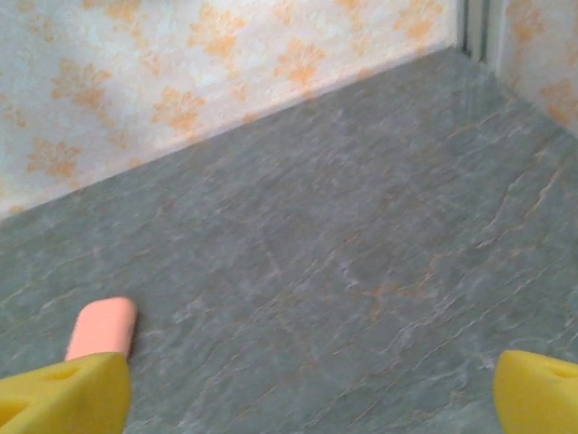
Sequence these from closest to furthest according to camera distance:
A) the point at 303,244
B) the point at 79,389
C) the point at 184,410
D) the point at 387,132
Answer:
the point at 79,389 → the point at 184,410 → the point at 303,244 → the point at 387,132

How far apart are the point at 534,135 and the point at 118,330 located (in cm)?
36.8

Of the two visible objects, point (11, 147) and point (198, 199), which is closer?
point (198, 199)

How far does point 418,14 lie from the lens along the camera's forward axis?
0.458 m

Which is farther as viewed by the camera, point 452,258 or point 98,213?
point 98,213

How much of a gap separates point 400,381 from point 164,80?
36.1 cm

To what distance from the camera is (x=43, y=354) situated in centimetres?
33.7

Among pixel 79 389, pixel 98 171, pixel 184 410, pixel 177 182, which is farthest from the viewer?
pixel 98 171

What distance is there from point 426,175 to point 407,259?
88 mm

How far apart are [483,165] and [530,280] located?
0.113m

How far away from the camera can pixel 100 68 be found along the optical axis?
41.4 centimetres

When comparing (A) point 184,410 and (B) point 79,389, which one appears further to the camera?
(A) point 184,410

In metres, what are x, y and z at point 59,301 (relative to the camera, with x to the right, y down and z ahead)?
(-0.197, 0.073, 0.370)

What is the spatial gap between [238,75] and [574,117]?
0.340 meters

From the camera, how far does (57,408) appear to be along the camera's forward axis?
0.071m

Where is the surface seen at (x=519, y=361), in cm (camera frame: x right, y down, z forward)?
(4.6, 2.9, 8.2)

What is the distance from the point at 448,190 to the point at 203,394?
0.237m

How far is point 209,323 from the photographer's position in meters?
0.314

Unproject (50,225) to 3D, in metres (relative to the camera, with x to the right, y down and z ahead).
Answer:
(-0.247, 0.008, 0.447)

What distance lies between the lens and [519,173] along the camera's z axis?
32.7cm

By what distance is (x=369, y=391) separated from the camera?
0.824ft

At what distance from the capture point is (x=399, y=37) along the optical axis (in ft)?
1.542

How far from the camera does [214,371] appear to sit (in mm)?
287
